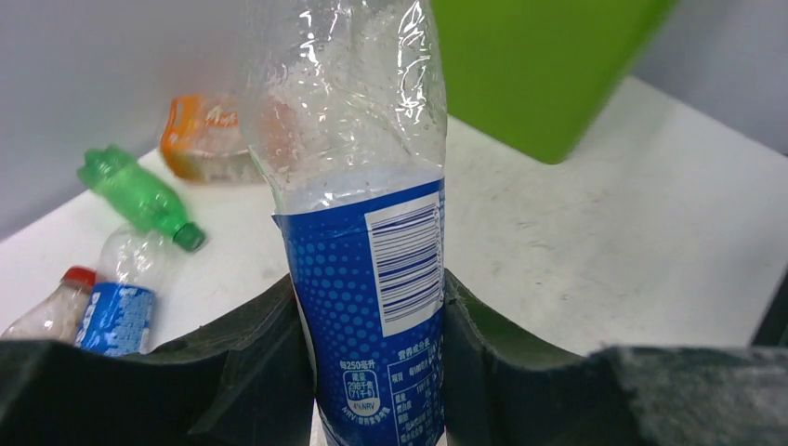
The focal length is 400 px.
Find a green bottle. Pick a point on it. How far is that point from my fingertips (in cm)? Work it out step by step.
Where the fingertips would meet: at (377, 273), depth ≈ 14.9 cm
Green bottle: at (137, 194), depth ≈ 45.1 cm
Ahead = object depth − fingertip depth = 45.1 − 14.9 = 30.2 cm
Right of the fingertips ≈ -28.2 cm
Down from the fingertips ≈ -5.5 cm
Straight-line distance = √(ahead² + right² + down²) = √(30.2² + (-28.2)² + (-5.5)²) = 41.7 cm
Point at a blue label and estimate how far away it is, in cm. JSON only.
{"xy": [116, 321], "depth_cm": 38.4}
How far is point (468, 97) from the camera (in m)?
0.540
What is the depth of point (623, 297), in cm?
45.8
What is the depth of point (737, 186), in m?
0.541
